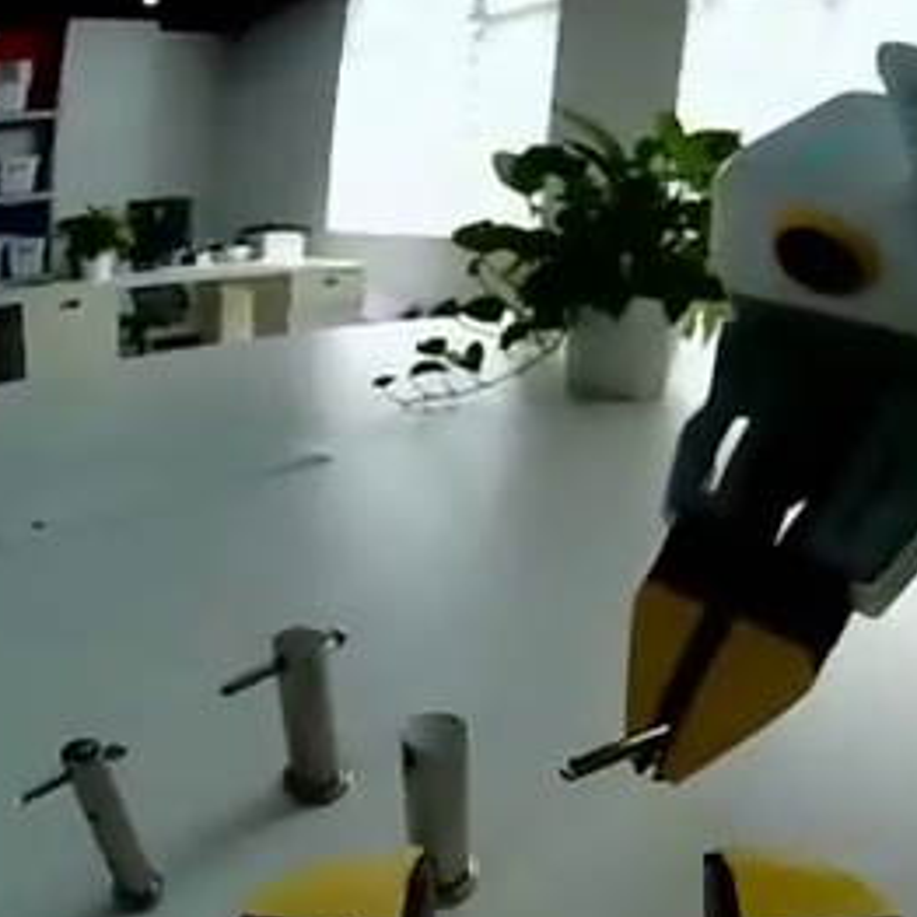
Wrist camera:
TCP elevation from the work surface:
4 inches
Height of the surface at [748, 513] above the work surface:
5 inches
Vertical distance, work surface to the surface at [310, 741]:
1 inch
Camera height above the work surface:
8 inches
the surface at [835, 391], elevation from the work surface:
6 inches
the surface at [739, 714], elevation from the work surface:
4 inches
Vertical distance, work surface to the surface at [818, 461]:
6 inches
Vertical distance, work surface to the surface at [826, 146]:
9 inches
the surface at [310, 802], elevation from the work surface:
0 inches
